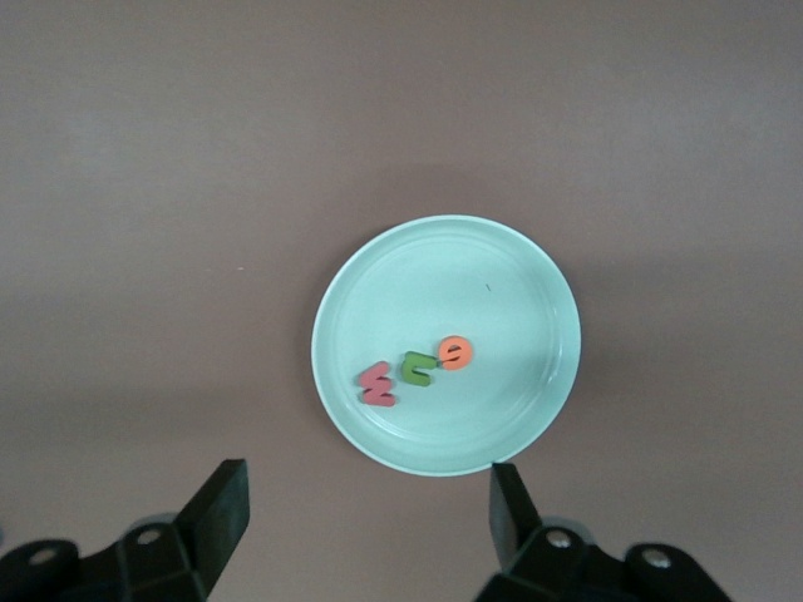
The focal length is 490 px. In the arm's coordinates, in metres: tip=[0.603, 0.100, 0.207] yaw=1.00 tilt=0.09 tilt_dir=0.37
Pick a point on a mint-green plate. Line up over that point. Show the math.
Mint-green plate: at (439, 276)
Going straight down, the gripper lands at: (367, 336)
Gap right in the picture ≈ 0.055 m
Gap up in the picture ≈ 0.045 m
Picture right, in the arm's axes = (cos(yaw), sin(yaw)) = (cos(1.00), sin(1.00)) = (0.540, 0.841)
Picture up, in the arm's axes = (-sin(yaw), cos(yaw)) = (-0.841, 0.540)
Move = gap right * picture right + gap up * picture up = 0.055 * (0.540, 0.841) + 0.045 * (-0.841, 0.540) = (-0.008, 0.071) m
Target = tip + move = (0.603, 0.100) + (-0.008, 0.071) = (0.595, 0.171) m
Distance to move = sqrt((-0.008)^2 + 0.071^2) = 0.071 m
Lined up before the move (within 0.02 m)? 0.071 >= 0.02, so no
